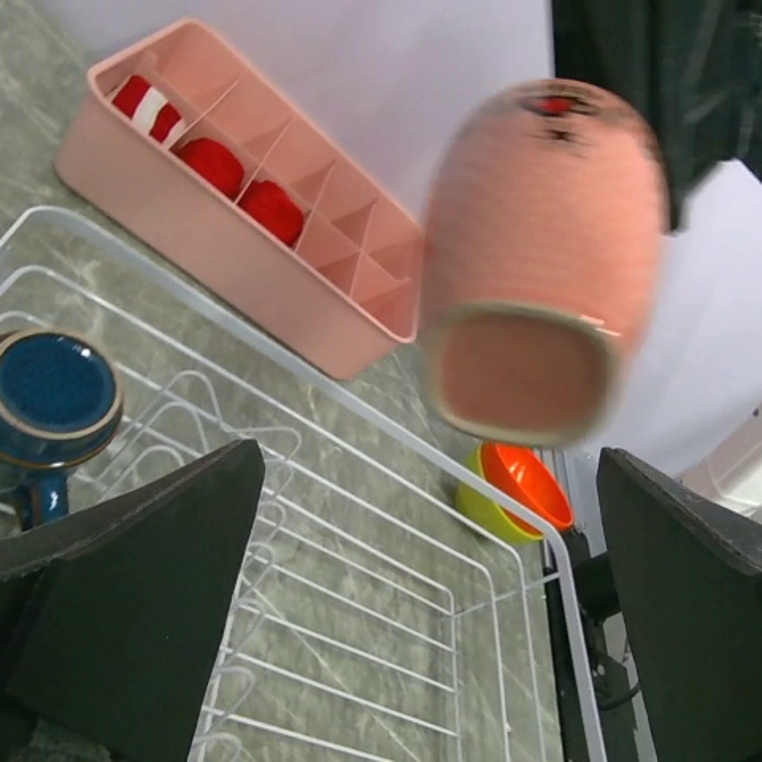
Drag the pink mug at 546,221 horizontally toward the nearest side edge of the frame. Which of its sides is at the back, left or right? Left.
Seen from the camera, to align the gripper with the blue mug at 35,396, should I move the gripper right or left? Left.
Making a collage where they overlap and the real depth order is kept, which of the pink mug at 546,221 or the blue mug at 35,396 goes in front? The pink mug.
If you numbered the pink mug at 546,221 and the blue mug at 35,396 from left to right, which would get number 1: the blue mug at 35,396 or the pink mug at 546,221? The blue mug.
